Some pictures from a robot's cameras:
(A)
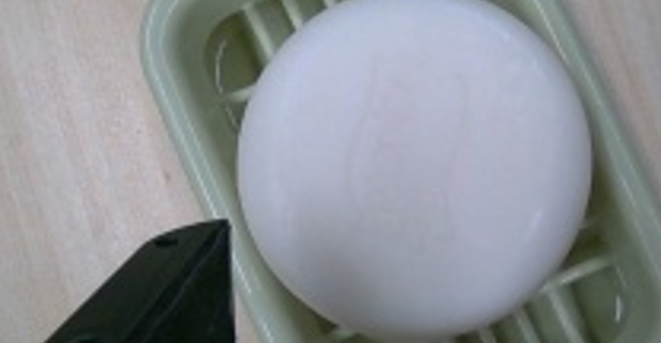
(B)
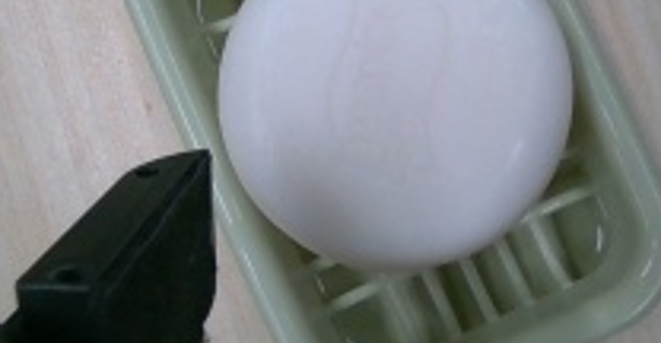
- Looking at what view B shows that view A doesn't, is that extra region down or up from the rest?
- down
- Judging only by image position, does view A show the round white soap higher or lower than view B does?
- lower
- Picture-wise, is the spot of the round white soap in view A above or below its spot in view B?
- below
